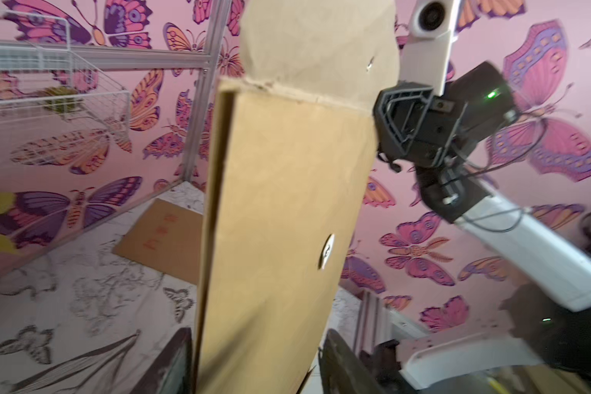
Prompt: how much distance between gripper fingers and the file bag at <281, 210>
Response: 4.8 centimeters away.

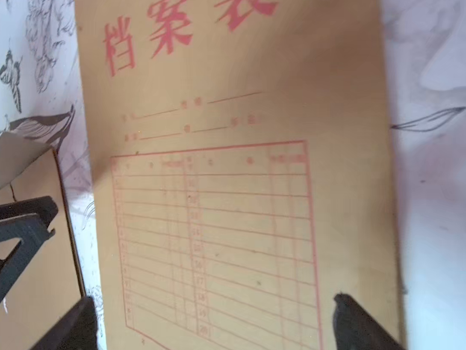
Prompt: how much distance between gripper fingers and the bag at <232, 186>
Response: 8.2 centimeters away.

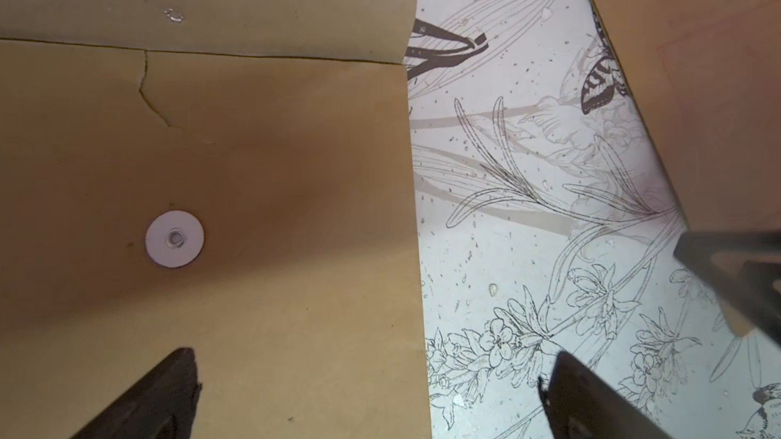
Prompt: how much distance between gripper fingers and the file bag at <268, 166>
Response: 11.6 centimeters away.

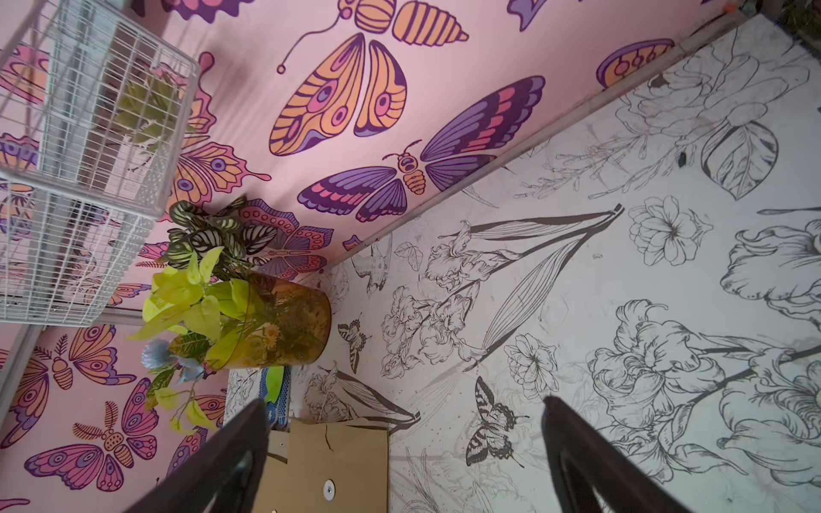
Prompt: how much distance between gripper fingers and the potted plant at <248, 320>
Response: 44.2 centimeters away.

